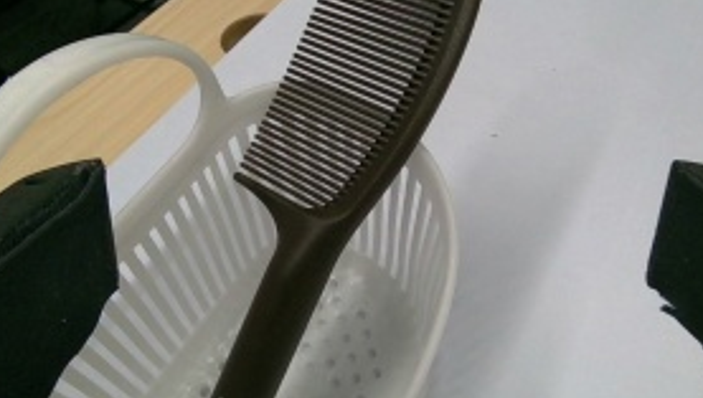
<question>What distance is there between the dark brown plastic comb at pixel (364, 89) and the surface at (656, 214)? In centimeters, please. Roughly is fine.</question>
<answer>17 centimeters.</answer>
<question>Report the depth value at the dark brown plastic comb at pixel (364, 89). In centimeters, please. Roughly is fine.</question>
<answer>16 centimeters.</answer>
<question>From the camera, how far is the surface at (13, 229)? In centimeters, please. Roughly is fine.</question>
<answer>7 centimeters.</answer>
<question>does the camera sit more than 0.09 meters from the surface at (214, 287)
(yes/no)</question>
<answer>Yes.</answer>
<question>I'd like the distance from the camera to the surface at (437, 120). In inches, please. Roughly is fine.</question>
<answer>12 inches.</answer>
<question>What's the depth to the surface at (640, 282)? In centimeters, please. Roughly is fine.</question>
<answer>24 centimeters.</answer>
